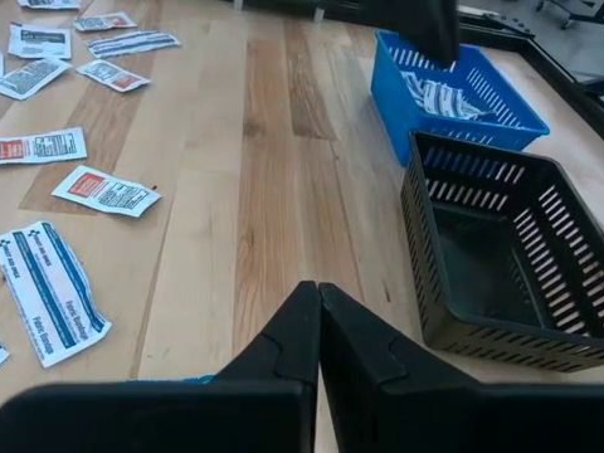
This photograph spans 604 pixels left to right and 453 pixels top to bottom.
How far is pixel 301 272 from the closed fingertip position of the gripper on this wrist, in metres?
0.138

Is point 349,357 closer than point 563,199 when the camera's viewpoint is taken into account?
Yes

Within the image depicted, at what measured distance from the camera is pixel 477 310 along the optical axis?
0.843 ft

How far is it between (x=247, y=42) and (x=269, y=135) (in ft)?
0.571

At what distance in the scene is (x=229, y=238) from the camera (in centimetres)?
25.3

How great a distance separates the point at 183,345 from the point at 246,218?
0.317 feet

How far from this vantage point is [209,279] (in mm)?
229

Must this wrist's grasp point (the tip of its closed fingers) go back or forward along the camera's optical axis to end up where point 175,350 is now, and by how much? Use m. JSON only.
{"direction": "forward", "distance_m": 0.087}

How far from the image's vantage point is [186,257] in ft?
0.773

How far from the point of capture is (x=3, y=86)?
306 millimetres

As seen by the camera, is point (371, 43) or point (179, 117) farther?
point (371, 43)

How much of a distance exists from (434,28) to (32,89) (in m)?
0.308

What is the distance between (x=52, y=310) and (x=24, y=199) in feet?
0.278

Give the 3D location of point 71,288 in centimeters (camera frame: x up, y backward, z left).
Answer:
(-3.2, -20.5, 12.0)

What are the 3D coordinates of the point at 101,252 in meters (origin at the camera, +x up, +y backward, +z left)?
(-0.015, -0.225, 0.114)

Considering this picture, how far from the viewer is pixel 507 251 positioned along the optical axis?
0.300 metres

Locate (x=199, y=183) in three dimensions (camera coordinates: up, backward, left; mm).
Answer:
(30, -281, 71)

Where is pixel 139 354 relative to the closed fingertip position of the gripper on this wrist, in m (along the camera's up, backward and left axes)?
(-0.042, -0.081, 0.082)

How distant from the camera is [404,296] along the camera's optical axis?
25.2cm

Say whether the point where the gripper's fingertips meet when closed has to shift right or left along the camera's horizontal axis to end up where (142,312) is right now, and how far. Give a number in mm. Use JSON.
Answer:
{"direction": "left", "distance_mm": 86}

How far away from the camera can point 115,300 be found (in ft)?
0.680

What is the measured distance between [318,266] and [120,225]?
0.123 meters

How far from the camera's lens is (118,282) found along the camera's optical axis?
0.704 feet

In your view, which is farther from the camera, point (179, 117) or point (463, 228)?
point (179, 117)

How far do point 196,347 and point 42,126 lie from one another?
0.209m

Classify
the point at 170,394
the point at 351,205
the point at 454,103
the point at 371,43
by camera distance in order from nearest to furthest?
the point at 170,394 < the point at 351,205 < the point at 454,103 < the point at 371,43

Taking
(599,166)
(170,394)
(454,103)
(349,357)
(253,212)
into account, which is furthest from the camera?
(599,166)
